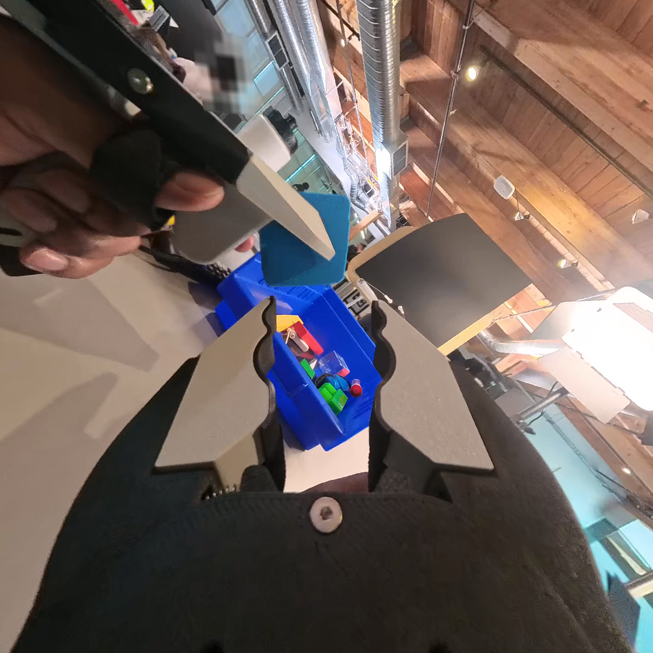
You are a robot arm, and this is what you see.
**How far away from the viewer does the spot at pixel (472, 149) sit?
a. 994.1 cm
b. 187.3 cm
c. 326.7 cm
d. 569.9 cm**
c

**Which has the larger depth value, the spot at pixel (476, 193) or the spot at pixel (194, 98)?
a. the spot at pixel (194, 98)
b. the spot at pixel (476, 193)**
b

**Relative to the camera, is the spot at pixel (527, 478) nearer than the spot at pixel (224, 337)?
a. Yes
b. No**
a

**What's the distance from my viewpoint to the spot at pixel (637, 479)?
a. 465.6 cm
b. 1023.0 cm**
a

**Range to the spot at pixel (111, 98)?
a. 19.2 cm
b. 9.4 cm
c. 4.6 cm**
b

